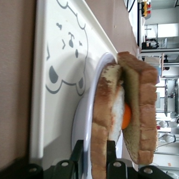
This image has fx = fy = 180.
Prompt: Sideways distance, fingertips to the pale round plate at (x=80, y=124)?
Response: From here, 2.0 centimeters left.

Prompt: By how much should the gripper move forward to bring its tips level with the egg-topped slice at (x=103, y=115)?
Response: Around 1.8 centimeters to go.

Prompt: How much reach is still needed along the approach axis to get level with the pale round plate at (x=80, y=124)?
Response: 4.3 centimeters more.

